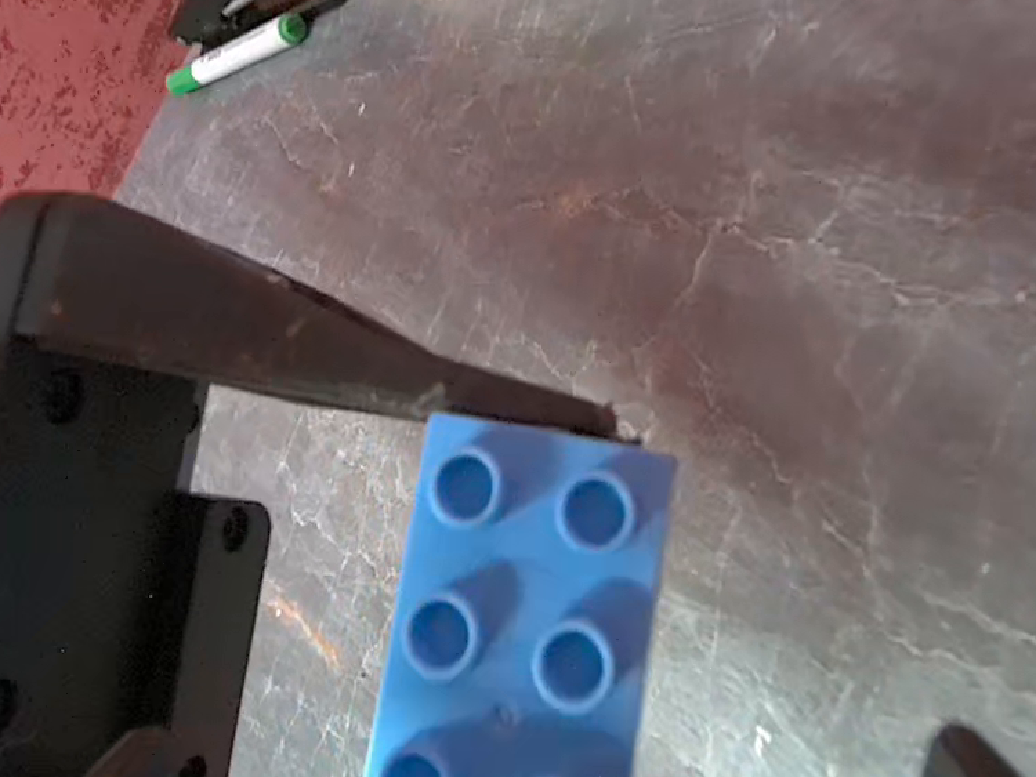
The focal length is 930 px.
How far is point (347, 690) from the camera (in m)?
0.31
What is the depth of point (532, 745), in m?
0.11
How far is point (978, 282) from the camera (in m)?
0.21
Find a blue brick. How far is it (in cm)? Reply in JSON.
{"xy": [514, 708], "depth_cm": 10.7}
